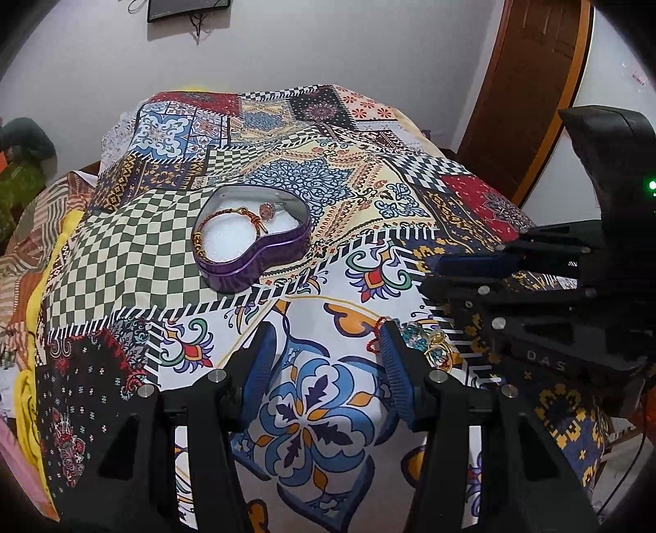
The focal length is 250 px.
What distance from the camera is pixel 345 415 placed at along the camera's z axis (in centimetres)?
10.0

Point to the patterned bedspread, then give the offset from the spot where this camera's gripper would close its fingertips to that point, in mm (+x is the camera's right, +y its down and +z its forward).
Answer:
(328, 410), offset (0, 33, -27)

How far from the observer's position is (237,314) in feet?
0.56

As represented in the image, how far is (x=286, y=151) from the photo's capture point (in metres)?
0.34

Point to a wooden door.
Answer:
(529, 82)

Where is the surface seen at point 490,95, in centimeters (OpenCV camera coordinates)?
(126.8, -132.3, 132.8)

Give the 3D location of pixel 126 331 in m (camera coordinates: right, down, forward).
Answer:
(-0.151, 0.050, 0.138)

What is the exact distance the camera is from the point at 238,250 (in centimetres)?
18.5

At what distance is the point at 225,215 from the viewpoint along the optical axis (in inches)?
8.07

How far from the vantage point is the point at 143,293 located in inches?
6.46

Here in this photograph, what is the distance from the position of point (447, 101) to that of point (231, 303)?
6.985ft

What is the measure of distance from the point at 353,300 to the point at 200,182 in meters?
0.29

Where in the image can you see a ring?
[269, 211]

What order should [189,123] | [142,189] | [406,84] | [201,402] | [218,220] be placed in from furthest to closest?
1. [406,84]
2. [189,123]
3. [142,189]
4. [218,220]
5. [201,402]

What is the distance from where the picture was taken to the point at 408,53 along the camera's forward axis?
1.13m

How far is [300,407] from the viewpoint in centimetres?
11.0

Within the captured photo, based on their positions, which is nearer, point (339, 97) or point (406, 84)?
point (339, 97)

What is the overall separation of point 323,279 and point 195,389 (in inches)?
4.64

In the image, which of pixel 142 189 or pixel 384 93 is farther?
pixel 384 93

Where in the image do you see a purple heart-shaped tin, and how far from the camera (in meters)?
(252, 263), 0.179 meters

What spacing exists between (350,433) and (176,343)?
0.426 feet
